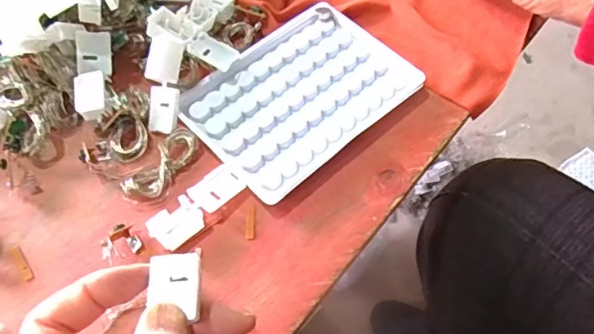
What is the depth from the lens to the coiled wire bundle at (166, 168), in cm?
28.5
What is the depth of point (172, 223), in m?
0.263
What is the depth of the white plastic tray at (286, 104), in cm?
31.1
